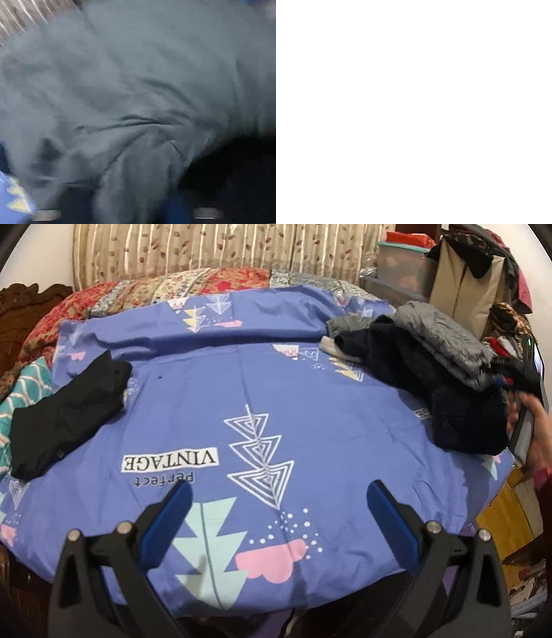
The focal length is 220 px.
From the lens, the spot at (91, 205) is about 90 mm away.
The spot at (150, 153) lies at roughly 99 mm from the camera.
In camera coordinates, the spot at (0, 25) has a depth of 927 mm.
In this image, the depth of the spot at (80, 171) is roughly 95 mm.
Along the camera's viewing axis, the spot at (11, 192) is 232 mm out.
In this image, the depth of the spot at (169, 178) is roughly 100 mm.
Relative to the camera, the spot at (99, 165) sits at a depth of 95 mm.
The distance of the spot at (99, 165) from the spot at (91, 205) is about 19 mm.
